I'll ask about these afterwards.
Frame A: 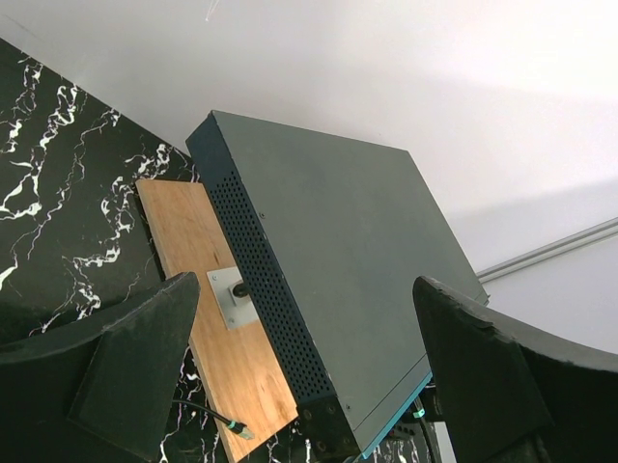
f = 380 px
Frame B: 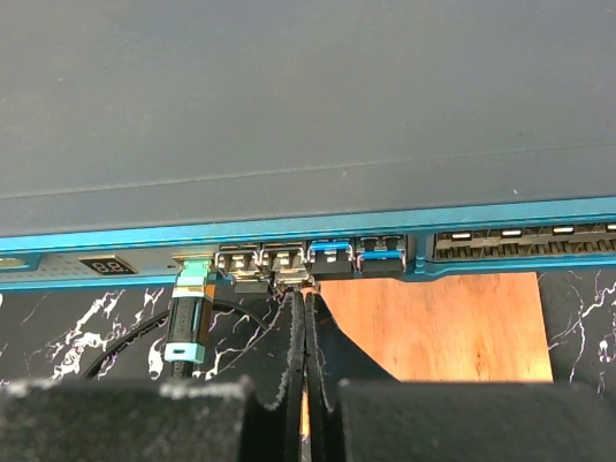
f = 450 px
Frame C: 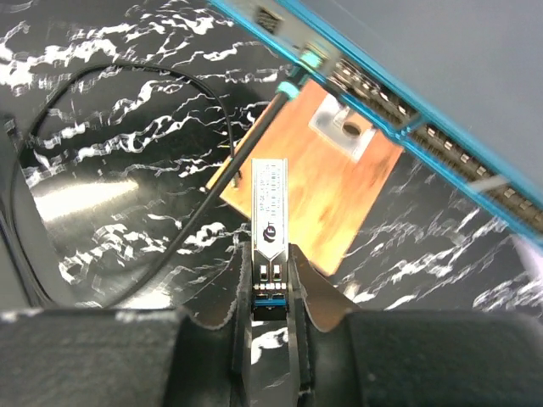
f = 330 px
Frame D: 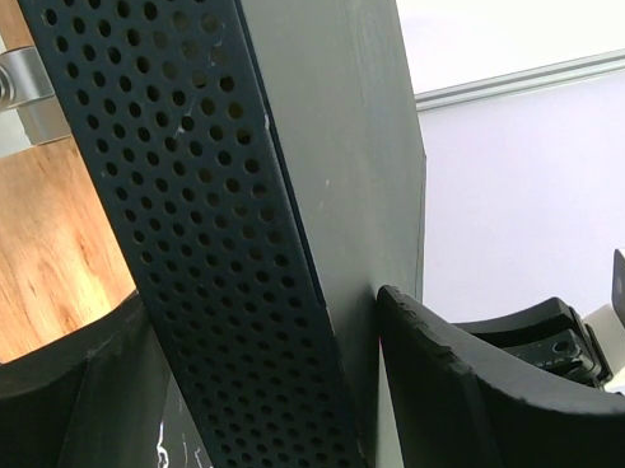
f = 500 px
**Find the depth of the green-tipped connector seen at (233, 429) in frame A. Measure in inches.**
20.2 inches.

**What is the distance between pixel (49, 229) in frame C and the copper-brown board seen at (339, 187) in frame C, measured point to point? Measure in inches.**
15.6 inches.

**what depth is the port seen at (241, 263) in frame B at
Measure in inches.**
5.5 inches.

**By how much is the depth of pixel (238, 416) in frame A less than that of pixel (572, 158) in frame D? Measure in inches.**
15.4 inches.

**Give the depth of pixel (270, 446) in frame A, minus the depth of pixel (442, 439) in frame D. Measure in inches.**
18.6 inches.

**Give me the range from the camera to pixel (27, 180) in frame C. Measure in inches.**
16.0 inches.

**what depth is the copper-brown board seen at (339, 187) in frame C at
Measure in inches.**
20.1 inches.

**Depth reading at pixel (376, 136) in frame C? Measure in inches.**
21.4 inches.

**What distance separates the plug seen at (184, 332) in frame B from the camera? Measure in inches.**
5.7 inches.

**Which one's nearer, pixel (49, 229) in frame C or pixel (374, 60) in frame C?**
Pixel (374, 60) in frame C.

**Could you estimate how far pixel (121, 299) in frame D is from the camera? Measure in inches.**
19.6 inches.

